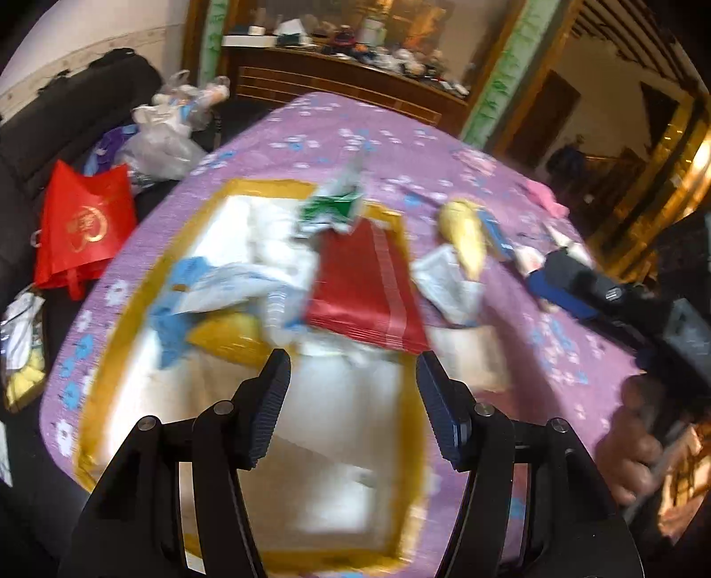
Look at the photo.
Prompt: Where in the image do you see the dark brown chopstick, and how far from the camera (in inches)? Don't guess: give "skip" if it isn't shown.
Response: skip

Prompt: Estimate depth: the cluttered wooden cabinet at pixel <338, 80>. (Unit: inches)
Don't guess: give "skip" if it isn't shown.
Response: 36.6 inches

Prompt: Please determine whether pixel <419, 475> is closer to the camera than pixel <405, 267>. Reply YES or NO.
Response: YES

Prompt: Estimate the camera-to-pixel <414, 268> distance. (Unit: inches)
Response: 11.2 inches

